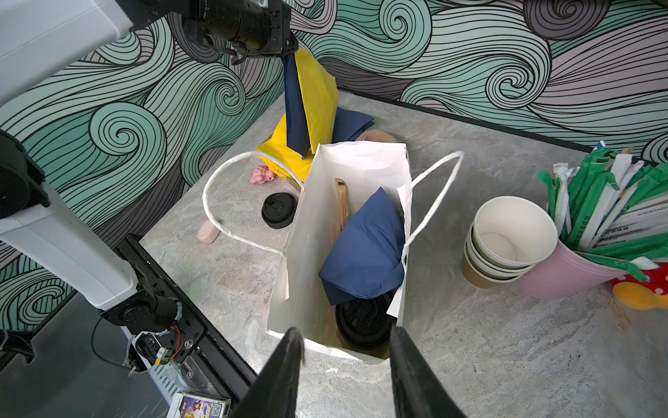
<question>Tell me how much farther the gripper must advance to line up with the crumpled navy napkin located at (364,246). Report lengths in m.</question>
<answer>approx. 0.169 meters</answer>
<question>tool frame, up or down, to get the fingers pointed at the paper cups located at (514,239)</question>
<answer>down</answer>
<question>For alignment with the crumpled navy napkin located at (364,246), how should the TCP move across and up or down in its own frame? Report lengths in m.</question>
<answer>right 0.028 meters and down 0.081 meters</answer>
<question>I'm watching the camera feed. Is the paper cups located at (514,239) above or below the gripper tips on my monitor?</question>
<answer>above</answer>
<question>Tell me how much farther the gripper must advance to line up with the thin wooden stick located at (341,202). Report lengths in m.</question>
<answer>approx. 0.277 meters</answer>
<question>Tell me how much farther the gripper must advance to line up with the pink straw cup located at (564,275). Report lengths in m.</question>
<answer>approx. 0.176 meters</answer>
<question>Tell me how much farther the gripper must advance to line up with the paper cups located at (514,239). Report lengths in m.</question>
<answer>approx. 0.230 meters</answer>
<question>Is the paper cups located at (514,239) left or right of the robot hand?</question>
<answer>right</answer>
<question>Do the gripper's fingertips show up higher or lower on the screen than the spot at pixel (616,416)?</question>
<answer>higher</answer>
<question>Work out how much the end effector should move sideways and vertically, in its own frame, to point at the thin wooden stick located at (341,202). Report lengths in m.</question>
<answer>right 0.001 meters and down 0.078 meters</answer>
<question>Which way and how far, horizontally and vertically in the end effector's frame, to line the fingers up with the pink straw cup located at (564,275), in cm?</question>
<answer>right 29.7 centimeters and down 13.1 centimeters</answer>
